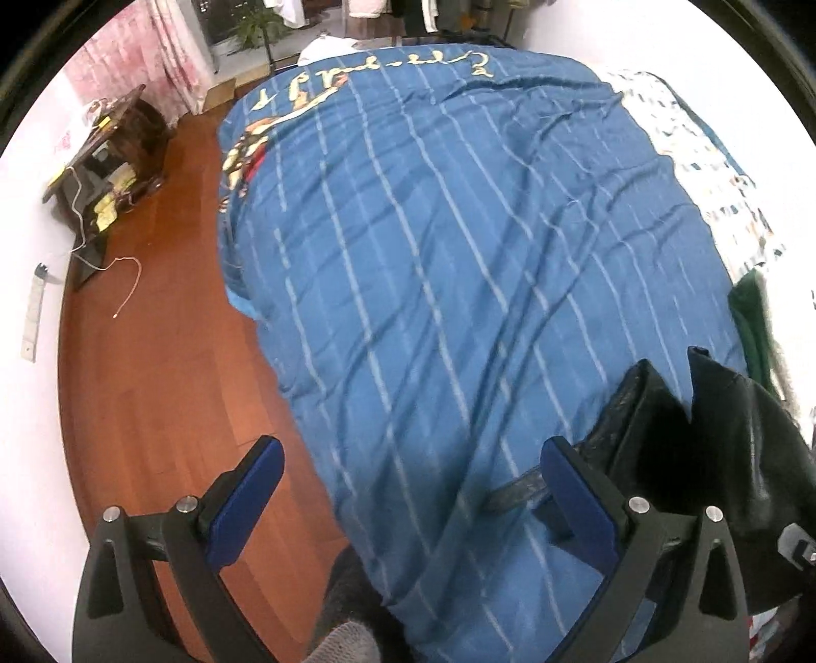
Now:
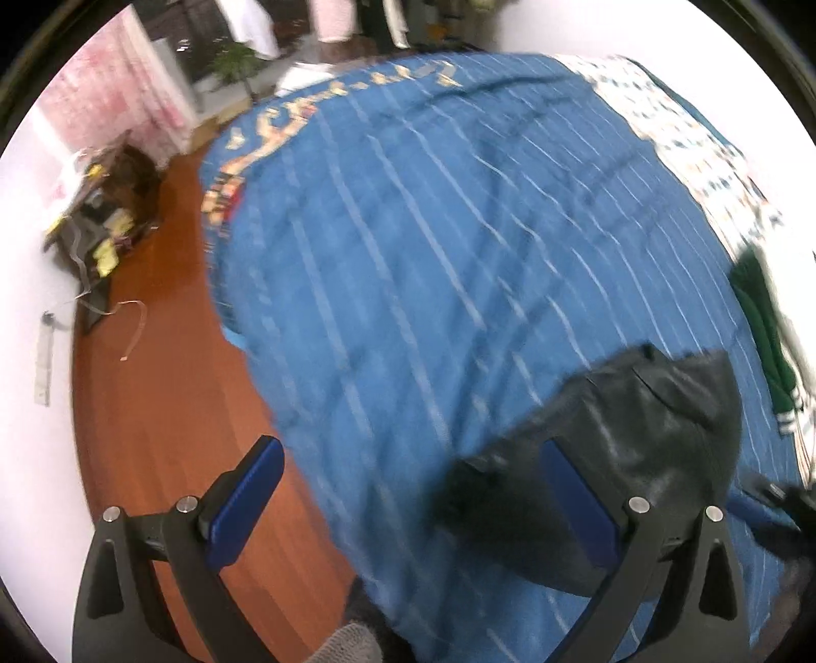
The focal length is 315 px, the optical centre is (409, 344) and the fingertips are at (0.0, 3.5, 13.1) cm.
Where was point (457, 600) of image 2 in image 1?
[460, 580]
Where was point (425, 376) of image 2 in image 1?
[448, 353]
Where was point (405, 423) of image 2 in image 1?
[427, 398]
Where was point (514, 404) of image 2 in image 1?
[529, 390]
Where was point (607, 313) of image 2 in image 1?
[618, 315]
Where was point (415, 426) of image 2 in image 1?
[437, 402]
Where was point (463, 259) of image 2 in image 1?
[490, 245]
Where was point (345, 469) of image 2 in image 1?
[360, 442]
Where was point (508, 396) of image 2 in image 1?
[525, 381]
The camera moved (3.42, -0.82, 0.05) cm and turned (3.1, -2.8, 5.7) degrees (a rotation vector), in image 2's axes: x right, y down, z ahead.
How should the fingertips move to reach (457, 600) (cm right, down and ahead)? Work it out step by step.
Match in image 1: (460, 580)
Lens distortion: too large to triangulate
Estimated depth ≈ 19.9 cm
Right of the camera ≈ 4.0 cm
Down from the camera ≈ 21.8 cm
Offset = (right, down, depth) - fingertips = (4.0, 21.8, 19.9) - (0.0, 3.5, 13.1) = (4.0, 18.3, 6.8) cm
If I closed now, would that point be between the fingertips? no
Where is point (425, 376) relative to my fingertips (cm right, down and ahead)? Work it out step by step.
Match in image 1: (448, 353)
Lens distortion: small
Corrected for the turn = (448, 353) rotated by (-3.1, 2.8, -5.7) degrees = (465, 365)
Disparity in x = 465 - 425 = 40 px
Pixels from centre = 465 - 409 = 56 px
Depth = (focal length · move right - pixels from centre · move ahead) / disparity = (315 · 3.42 - 56 · 0.05) / 40 = (1077.3 - 2.8) / 40 = 1074.5 / 40 = 26.9 cm
Right of the camera = (x - centre x) · depth / focal length = (425 - 409) · 26.9 / 315 = 1.4 cm
Down from the camera = (y - centre y) · depth / focal length = (376 - 344) · 26.9 / 315 = 2.7 cm
Offset = (right, down, depth) - fingertips = (1.4, 2.7, 26.9) - (0.0, 3.5, 13.1) = (1.4, -0.8, 13.8) cm
If I closed now, would that point be between the fingertips? no
